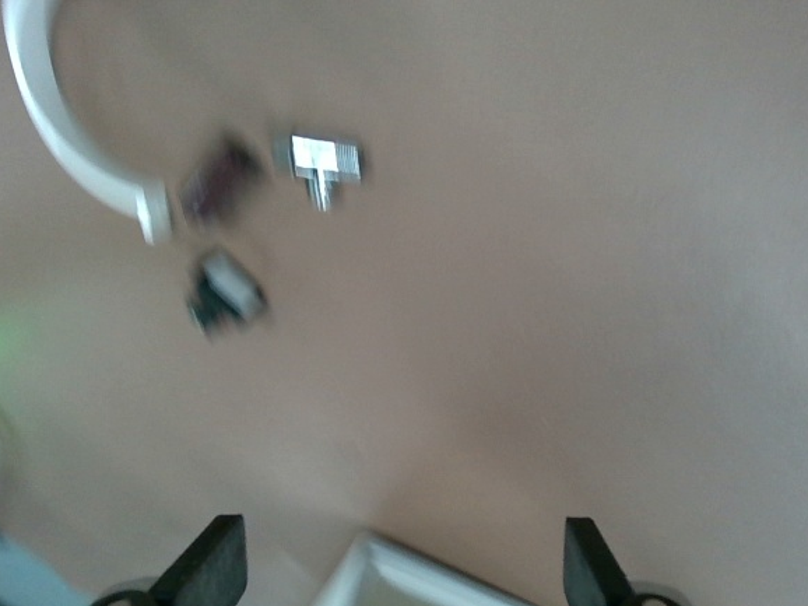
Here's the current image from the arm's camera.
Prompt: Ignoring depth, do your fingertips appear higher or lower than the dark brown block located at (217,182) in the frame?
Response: Lower.

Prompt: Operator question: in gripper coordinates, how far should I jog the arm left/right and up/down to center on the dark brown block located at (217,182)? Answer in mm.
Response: 139 mm to the left, then 151 mm up.

